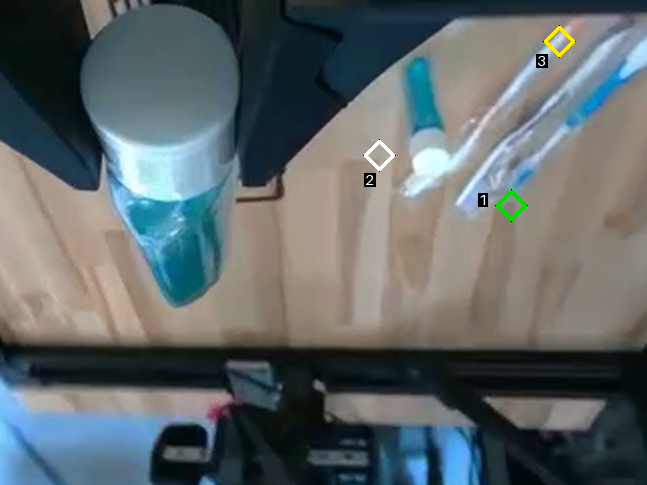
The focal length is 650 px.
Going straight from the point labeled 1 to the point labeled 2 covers 12cm.
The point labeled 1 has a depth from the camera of 57cm.
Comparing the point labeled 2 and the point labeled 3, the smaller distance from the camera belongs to the point labeled 3.
